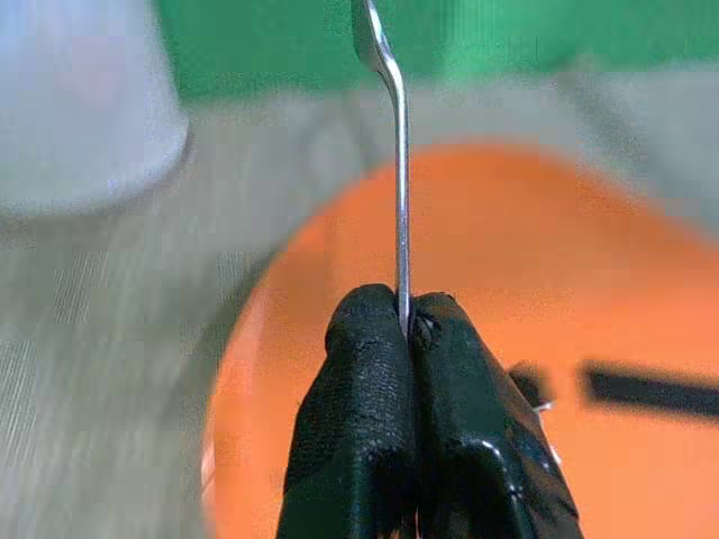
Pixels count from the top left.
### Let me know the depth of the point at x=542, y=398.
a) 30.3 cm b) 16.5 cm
b) 16.5 cm

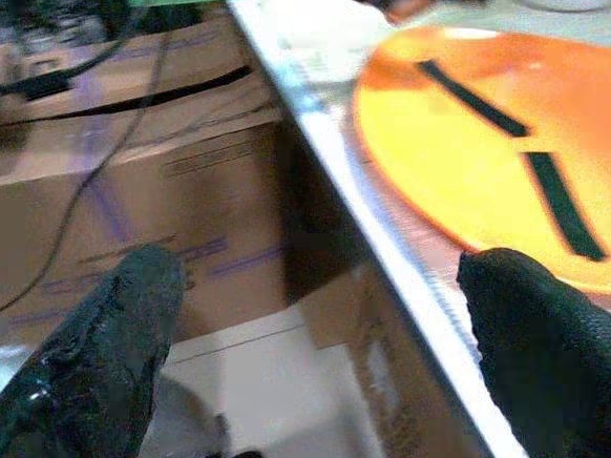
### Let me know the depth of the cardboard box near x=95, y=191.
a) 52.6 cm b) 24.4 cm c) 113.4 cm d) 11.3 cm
a) 52.6 cm

